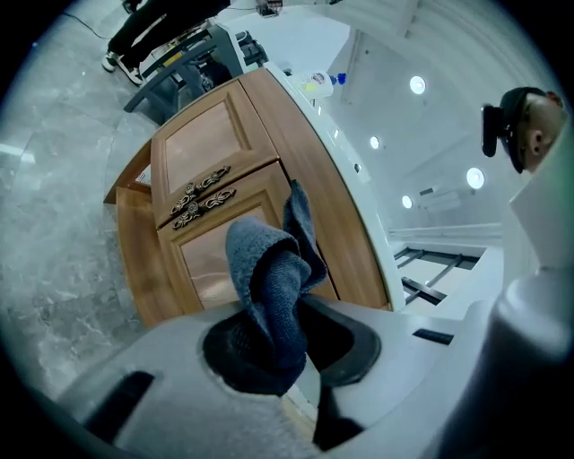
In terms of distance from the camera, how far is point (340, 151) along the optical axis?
184 mm

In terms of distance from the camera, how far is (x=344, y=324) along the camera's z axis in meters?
0.056

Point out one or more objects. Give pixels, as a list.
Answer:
- cloth [269,287]

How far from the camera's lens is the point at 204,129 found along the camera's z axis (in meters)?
0.222

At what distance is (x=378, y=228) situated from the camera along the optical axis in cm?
17.0

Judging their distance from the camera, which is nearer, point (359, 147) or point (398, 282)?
point (398, 282)

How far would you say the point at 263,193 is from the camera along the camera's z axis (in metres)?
0.196

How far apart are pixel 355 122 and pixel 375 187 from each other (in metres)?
2.972

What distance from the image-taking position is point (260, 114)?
203mm

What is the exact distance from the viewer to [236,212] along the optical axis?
201 mm

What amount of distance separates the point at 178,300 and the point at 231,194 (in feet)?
0.751

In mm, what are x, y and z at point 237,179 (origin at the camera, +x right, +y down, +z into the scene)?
(-79, -75, 202)

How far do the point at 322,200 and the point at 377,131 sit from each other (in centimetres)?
616.6

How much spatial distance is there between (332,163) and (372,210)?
0.090 metres

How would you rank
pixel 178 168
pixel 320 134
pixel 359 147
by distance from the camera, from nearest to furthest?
1. pixel 320 134
2. pixel 178 168
3. pixel 359 147

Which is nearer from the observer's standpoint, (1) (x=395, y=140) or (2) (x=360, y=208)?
(2) (x=360, y=208)

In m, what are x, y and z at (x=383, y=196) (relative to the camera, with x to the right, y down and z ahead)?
(4.318, -1.346, 5.241)

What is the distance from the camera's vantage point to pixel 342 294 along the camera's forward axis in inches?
6.93
